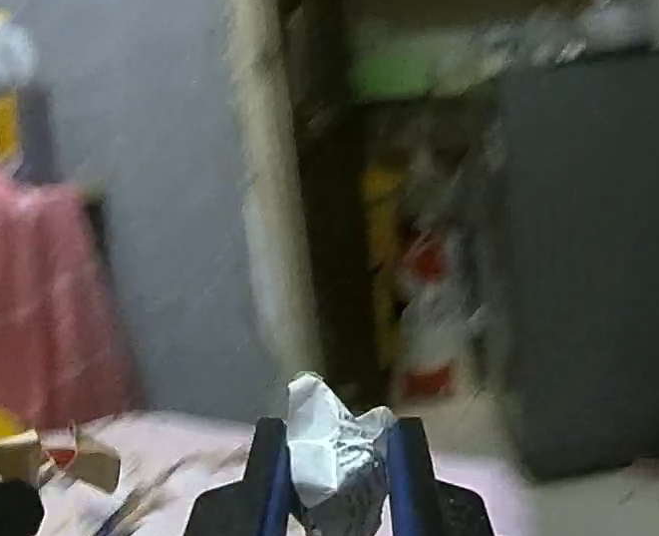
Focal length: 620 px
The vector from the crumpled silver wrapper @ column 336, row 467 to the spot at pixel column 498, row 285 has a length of 122.1cm.
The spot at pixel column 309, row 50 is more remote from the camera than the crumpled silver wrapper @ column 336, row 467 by 143.8cm.
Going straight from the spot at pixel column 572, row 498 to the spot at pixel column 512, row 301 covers 43.6cm.
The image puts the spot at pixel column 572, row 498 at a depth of 113.4cm.
